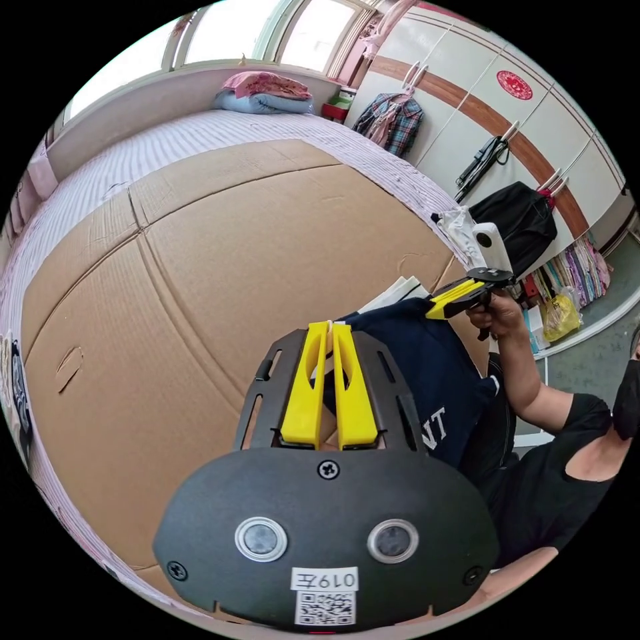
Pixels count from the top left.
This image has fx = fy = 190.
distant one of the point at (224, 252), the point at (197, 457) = the point at (224, 252)
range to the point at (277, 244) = 35.3 centimetres
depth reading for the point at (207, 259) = 29.5 centimetres
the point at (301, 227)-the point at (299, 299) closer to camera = the point at (299, 299)
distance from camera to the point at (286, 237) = 36.6 centimetres
